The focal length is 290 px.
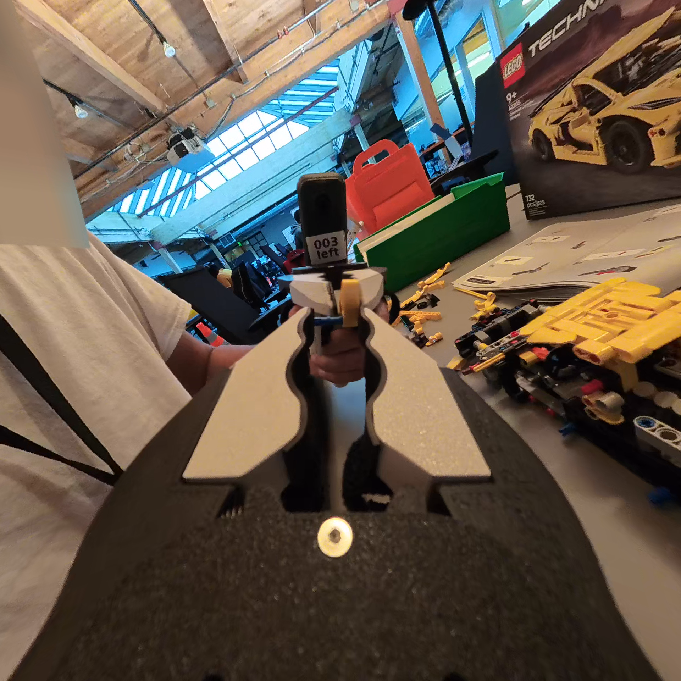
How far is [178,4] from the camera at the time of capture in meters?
3.000

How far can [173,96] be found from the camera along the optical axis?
412.2cm

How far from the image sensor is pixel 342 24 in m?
4.012

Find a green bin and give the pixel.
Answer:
[442,228]

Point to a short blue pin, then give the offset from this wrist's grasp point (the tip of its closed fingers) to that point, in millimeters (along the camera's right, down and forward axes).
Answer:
(326, 321), offset (-6, 5, -5)

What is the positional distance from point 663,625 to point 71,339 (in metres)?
0.407

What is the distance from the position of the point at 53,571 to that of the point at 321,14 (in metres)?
5.998

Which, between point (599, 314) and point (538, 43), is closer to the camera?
point (599, 314)

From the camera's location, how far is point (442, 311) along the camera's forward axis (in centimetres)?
40.4

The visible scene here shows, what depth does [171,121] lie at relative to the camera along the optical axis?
4128 millimetres

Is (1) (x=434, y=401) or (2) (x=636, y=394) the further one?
(2) (x=636, y=394)

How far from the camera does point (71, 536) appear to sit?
0.663 feet

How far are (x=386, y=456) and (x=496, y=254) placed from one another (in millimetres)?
514

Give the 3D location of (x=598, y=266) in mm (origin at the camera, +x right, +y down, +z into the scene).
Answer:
(244, -70, 270)

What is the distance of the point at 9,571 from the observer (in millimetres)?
171

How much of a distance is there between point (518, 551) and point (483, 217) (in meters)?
0.599

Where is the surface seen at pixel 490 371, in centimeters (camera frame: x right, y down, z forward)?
(12.0, 2.5, 22.9)

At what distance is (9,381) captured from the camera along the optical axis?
0.210m

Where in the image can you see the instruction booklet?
[589, 258]

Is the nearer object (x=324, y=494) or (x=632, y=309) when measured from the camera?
(x=632, y=309)
